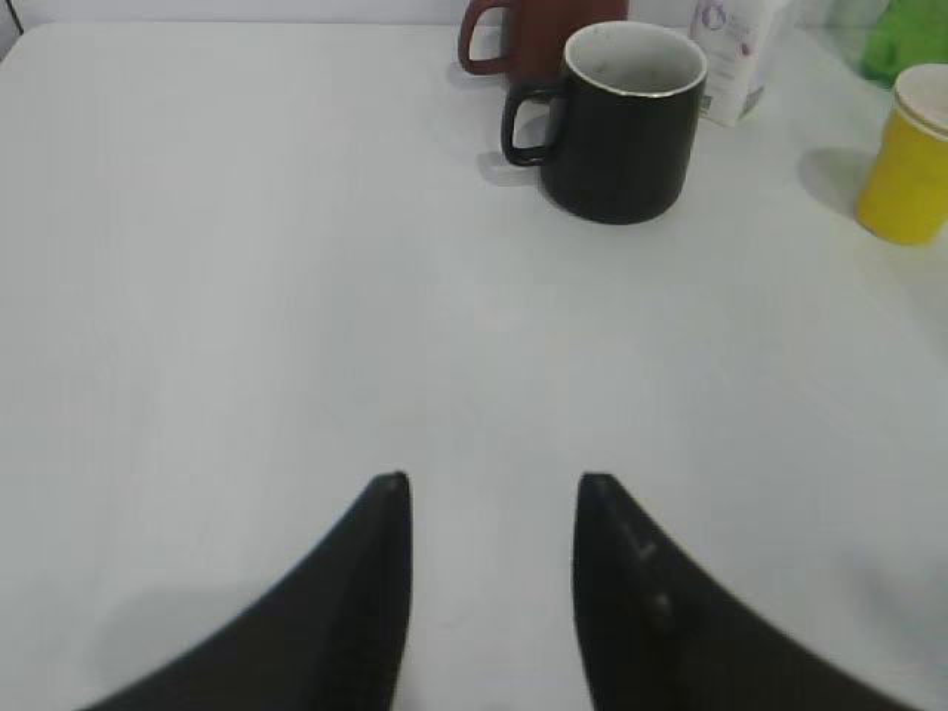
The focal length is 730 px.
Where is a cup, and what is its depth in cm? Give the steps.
Position in the image: (613, 156)
Endpoints: (506, 97), (693, 138)
Size in the image = √((693 − 506)² + (138 − 97)²) = 191 px
True size ≈ 10.9 cm
Distance = focal length × true size / size in the image = 730 × 10.9 / 191 = 41.7 cm
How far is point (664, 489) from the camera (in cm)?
32.0
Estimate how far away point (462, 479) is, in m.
0.319
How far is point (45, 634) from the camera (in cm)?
27.0
